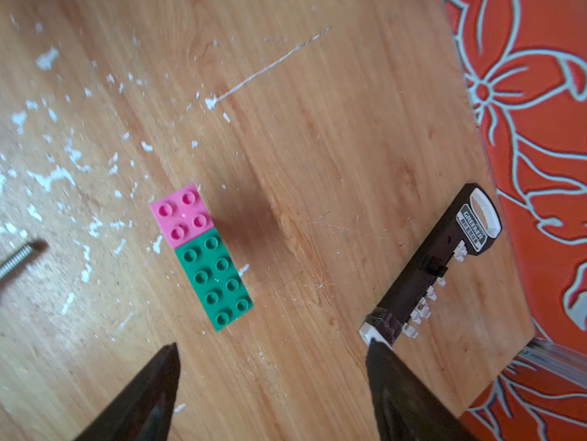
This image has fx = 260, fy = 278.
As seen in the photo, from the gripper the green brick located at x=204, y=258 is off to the left.
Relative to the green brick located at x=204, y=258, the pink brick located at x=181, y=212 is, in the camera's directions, 1.4 centimeters left, 3.0 centimeters up and 0.7 centimeters back.
